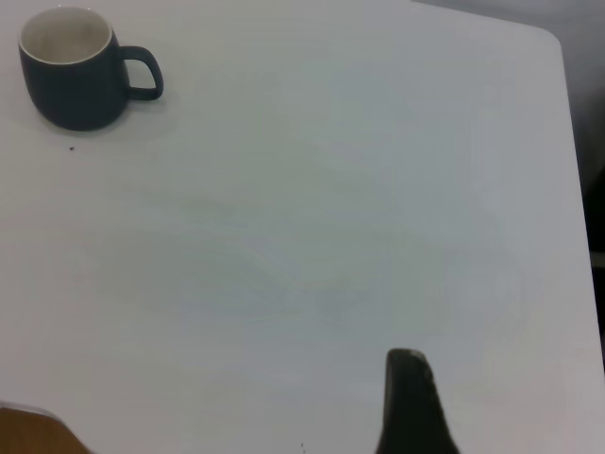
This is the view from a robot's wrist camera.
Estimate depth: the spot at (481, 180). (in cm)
Estimated at 60.1 centimetres.
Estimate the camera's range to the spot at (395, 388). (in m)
Close to 0.108 metres.
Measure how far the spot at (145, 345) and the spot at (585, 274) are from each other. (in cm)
My estimate is 41.3 centimetres.
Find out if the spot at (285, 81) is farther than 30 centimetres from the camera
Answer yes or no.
yes
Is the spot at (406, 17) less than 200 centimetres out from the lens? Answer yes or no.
yes
